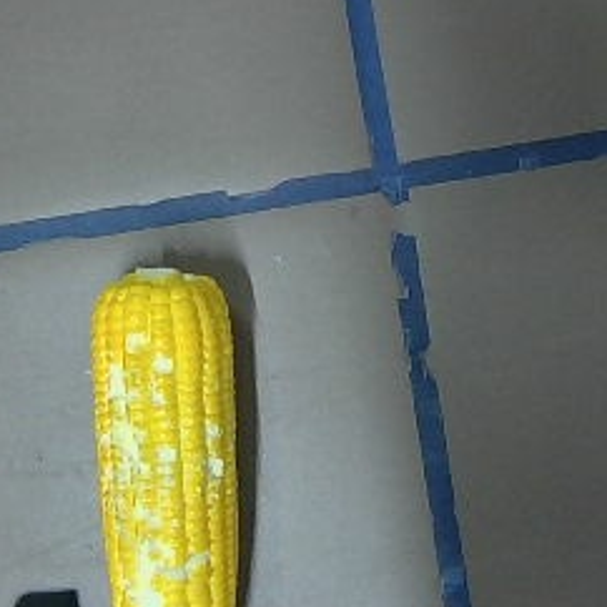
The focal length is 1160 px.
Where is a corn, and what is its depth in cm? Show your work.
Location: (161, 324)
Opposite edges: (103, 522), (236, 515)
Size in the image = √((236 - 103)² + (522 - 515)²) = 133 px
True size ≈ 4.7 cm
Depth = focal length × true size / size in the image = 1160 × 4.7 / 133 = 41.0 cm
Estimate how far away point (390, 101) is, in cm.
44.1
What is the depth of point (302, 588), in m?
0.45
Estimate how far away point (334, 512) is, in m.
0.45
